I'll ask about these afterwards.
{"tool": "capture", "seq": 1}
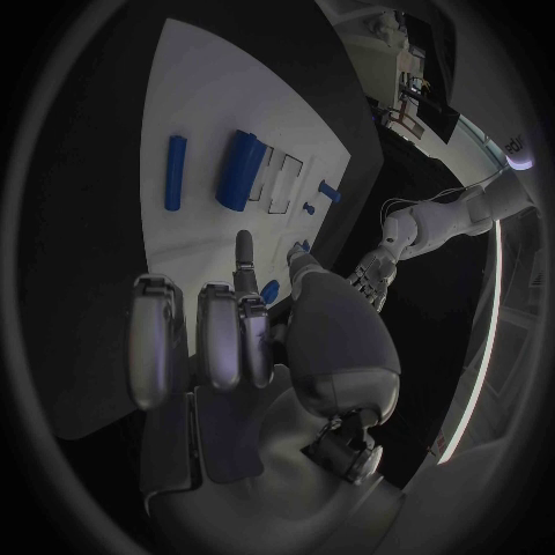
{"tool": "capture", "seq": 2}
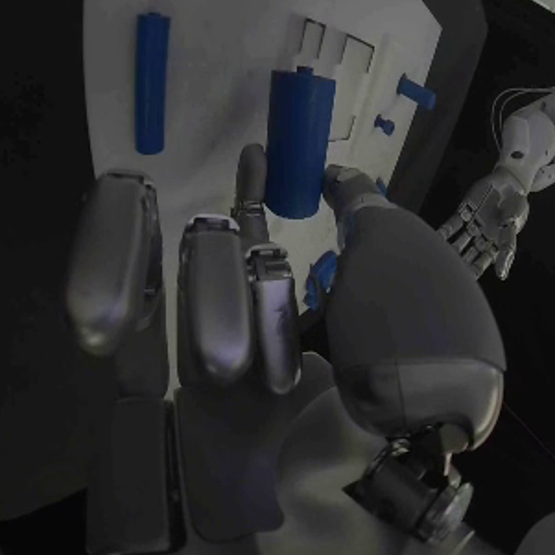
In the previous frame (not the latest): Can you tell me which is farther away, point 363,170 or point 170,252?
Point 363,170

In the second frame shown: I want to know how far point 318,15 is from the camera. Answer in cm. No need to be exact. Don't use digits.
Twelve centimetres

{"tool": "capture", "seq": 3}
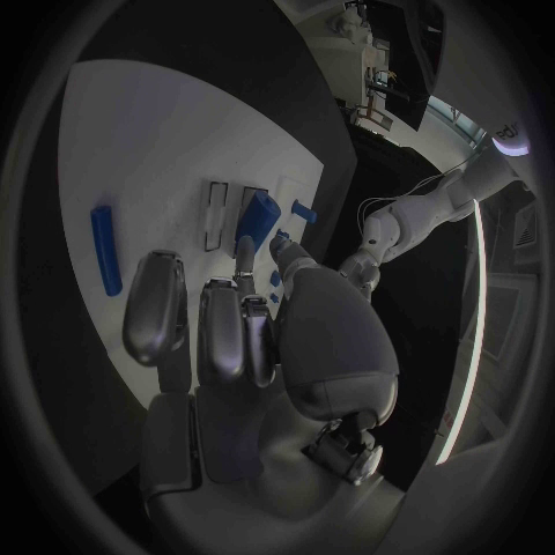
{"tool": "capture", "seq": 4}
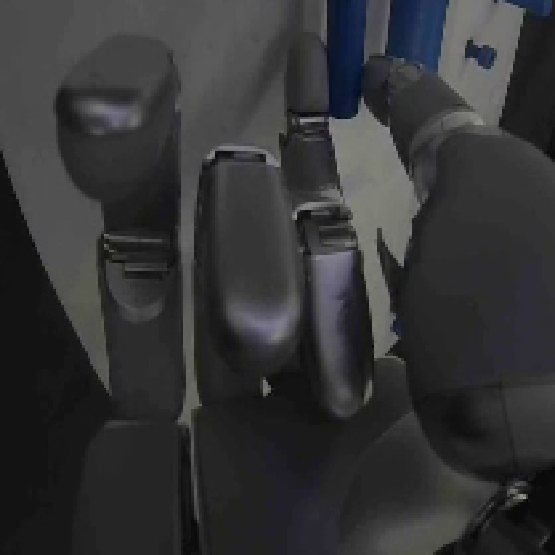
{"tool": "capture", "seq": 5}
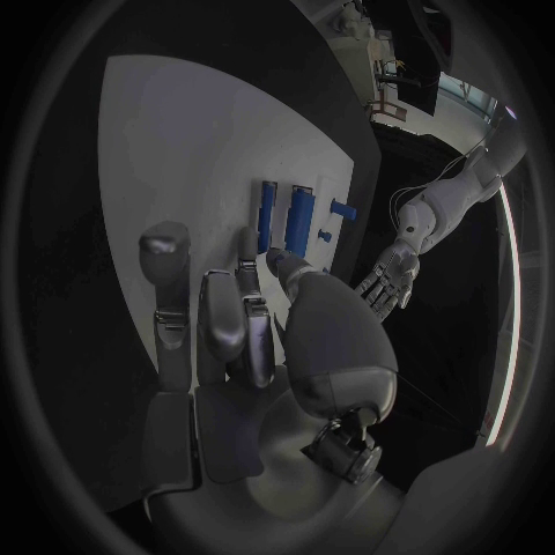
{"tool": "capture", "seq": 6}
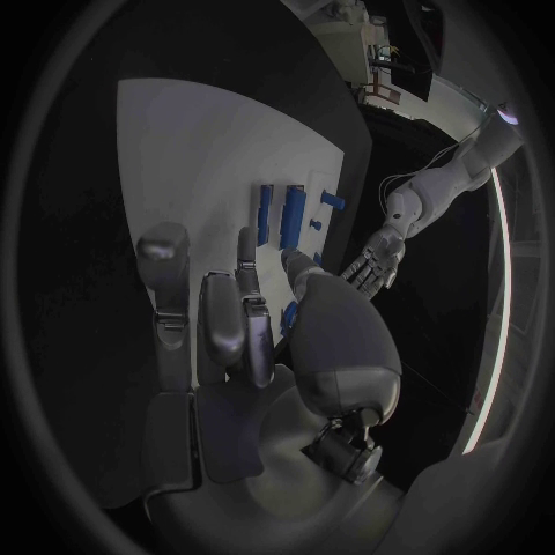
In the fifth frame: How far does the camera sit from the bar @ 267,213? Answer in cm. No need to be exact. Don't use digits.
Thirteen centimetres

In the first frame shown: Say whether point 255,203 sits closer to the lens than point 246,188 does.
No

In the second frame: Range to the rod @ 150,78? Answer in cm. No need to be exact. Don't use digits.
Eight centimetres

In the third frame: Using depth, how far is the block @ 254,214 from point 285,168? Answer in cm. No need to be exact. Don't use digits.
Ten centimetres

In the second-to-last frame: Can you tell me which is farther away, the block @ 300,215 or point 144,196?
The block @ 300,215

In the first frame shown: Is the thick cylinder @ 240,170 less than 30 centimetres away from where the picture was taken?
Yes

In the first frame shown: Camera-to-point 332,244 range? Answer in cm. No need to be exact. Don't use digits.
Fifty-five centimetres

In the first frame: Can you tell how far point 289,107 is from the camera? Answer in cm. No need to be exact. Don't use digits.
Fifteen centimetres

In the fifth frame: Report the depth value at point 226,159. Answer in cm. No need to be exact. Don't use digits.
Ten centimetres

